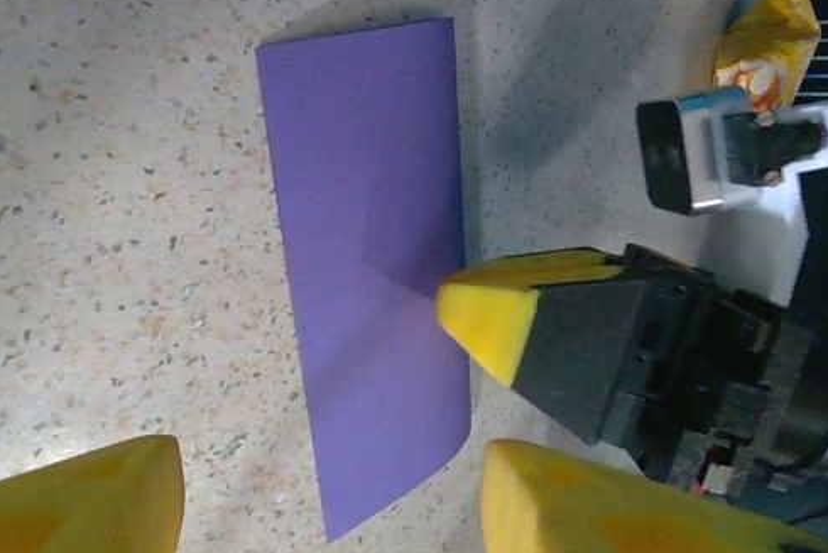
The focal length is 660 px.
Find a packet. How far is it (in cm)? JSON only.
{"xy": [771, 38], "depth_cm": 44.7}
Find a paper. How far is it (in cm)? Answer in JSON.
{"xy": [372, 266], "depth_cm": 25.2}
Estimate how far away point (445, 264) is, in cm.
28.5
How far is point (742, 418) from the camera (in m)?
0.192
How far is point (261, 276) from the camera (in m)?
0.214
